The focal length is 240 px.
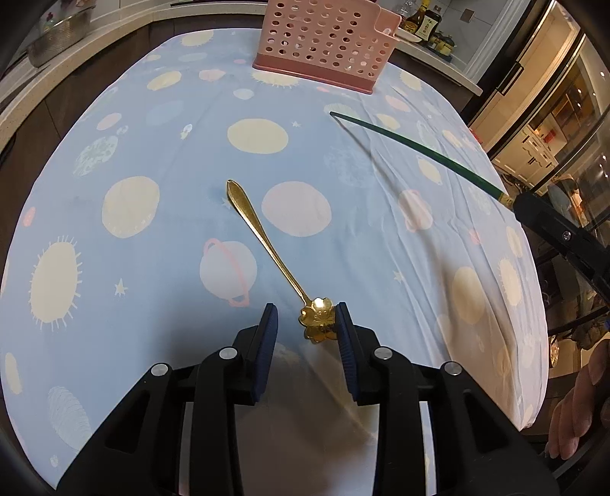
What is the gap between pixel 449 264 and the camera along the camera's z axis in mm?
182

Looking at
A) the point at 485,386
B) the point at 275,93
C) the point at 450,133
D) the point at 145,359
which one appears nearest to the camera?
the point at 145,359

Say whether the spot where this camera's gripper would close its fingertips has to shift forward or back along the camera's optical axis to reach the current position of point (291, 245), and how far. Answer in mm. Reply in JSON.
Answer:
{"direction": "forward", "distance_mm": 19}

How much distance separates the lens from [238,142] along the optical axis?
17.7 cm

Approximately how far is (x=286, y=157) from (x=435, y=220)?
150 millimetres

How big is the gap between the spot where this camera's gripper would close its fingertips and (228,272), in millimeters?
49

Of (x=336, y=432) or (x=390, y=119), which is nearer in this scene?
(x=336, y=432)

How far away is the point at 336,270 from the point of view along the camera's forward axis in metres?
0.150

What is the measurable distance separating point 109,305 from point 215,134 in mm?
157

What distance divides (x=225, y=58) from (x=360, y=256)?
0.344m

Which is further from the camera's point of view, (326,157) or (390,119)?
(390,119)

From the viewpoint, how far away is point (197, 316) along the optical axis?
0.116 metres

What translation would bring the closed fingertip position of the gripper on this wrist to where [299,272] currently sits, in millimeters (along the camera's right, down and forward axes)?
(-4, -19, 12)

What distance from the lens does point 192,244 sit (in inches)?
5.20

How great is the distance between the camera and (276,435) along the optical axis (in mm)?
97

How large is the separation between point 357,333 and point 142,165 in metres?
0.189

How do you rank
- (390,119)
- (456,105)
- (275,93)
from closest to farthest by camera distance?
(275,93)
(390,119)
(456,105)

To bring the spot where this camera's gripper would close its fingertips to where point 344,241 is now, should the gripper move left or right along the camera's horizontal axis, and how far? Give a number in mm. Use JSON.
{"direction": "right", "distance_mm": 27}

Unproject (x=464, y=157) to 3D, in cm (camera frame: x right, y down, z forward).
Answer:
(25.8, -14.7, 29.7)

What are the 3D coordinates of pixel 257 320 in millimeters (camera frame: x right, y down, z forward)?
(-27, 40, 124)

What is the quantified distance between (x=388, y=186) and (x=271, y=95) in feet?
0.538

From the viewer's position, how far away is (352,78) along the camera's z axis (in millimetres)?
272

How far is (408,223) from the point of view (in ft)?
0.613

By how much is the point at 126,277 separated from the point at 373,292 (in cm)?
15.9

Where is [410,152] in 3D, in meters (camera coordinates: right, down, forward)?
(0.124, -0.112, 0.242)

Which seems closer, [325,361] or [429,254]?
[325,361]

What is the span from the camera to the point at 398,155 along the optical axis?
0.755ft
